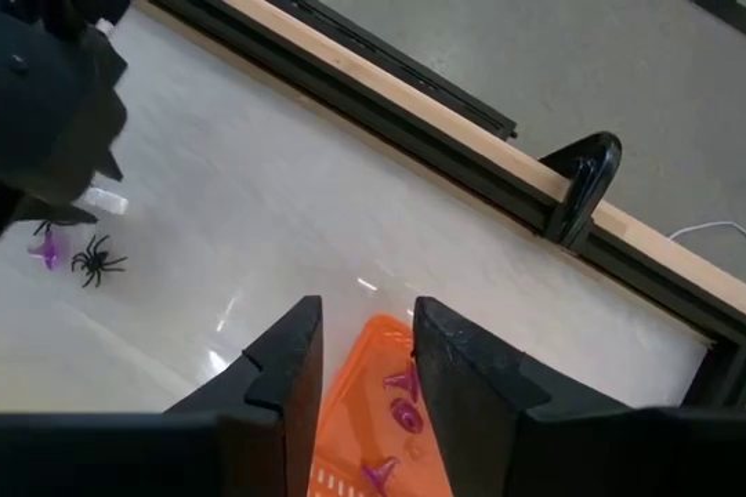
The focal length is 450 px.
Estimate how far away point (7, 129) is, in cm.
13.8
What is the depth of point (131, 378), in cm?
27.9
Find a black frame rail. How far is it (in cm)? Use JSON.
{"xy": [742, 356], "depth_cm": 27.7}
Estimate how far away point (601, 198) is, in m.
0.266
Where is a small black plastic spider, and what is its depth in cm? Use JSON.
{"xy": [94, 261], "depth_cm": 28.3}
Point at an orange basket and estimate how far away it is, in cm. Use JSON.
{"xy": [361, 436], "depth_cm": 27.8}
